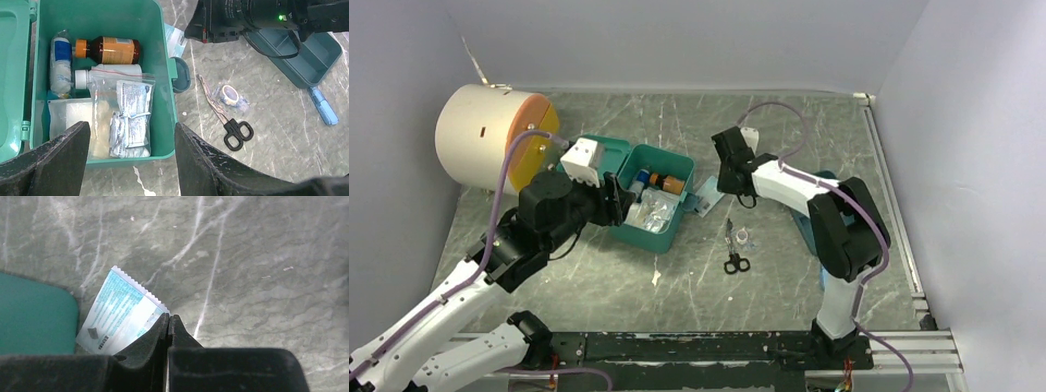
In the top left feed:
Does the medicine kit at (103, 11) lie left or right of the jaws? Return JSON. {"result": "left"}
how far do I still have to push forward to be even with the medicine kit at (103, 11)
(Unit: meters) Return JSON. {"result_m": 0.244}
